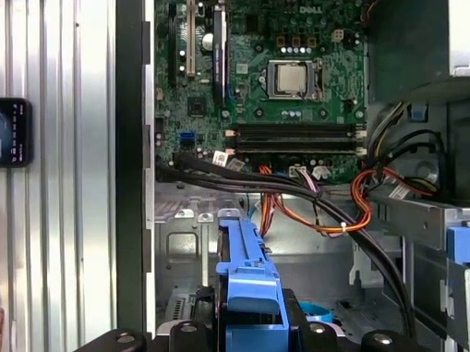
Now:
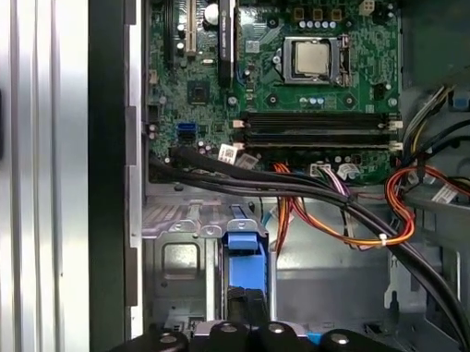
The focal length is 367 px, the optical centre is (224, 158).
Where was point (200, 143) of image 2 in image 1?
[198, 149]
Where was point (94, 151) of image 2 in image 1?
[120, 158]
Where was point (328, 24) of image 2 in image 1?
[305, 49]
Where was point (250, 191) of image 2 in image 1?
[239, 189]
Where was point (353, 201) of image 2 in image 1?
[321, 197]
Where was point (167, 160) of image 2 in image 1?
[171, 163]
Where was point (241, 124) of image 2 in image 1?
[232, 133]
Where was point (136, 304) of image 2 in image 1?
[150, 271]
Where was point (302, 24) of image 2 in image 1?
[283, 50]
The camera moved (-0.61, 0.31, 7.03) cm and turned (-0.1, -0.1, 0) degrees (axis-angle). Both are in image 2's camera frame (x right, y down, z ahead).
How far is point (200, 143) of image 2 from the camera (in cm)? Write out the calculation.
Match in image 1: (198, 149)
Lens distortion: small
Corrected for the turn = (198, 149) rotated by (0.1, 0.1, 0) degrees = (199, 148)
Disparity in y = 148 − 143 = 5 px, too small to triangulate
Depth by eye ≈ 33.8 cm
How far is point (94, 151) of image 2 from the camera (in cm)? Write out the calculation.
Match in image 1: (120, 158)
Lens distortion: small
Corrected for the turn = (120, 158) rotated by (0.1, 0.1, 0) degrees = (121, 157)
Disparity in x = 121 − 94 = 27 px
Pixels from centre = 121 − 224 = -103 px
Depth = (focal length × move right − pixels from centre × move ahead) / disparity = (367 × (-0.61) − (-103) × 7.03) / 27 = (-223.87 − (-724.09)) / 27 = 500.22 / 27 = 18.5 cm
